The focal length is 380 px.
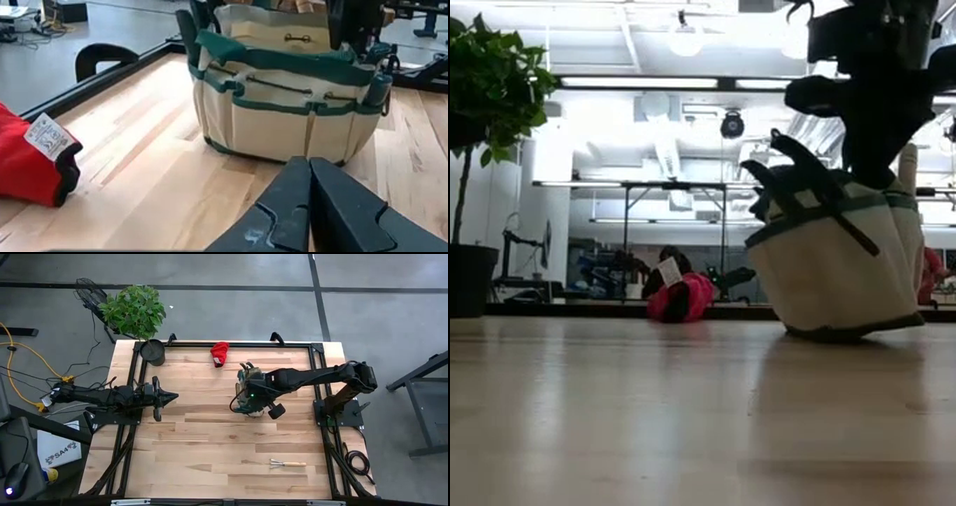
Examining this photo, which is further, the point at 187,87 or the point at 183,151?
the point at 187,87

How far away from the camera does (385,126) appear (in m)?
0.55

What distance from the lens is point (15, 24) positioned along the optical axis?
13.009 feet

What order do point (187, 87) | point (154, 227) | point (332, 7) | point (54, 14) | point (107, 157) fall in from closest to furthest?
point (154, 227), point (332, 7), point (107, 157), point (187, 87), point (54, 14)

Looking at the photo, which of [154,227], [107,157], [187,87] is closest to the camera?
[154,227]

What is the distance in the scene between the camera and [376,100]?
0.36 meters

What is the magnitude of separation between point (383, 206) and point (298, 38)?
35.4cm

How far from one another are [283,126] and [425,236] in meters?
0.33

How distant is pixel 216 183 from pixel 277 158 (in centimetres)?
7.2

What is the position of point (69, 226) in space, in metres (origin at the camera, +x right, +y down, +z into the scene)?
(-0.128, 0.085, 0.342)

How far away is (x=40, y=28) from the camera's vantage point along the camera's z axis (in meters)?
4.17

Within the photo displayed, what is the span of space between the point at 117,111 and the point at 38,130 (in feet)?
0.65

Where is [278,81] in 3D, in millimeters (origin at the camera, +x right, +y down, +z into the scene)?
(54, -44, 370)

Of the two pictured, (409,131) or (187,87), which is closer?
(409,131)

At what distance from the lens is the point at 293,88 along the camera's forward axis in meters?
0.37

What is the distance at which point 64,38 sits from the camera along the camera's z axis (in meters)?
3.91

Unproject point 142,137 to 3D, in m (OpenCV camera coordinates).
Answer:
(-0.097, 0.014, 0.479)

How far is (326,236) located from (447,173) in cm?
42.0

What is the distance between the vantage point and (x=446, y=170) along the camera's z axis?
0.43 m

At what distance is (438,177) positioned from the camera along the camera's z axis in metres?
0.41

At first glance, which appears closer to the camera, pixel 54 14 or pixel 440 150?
pixel 440 150

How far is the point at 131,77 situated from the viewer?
2.164ft

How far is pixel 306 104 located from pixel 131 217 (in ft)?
0.63
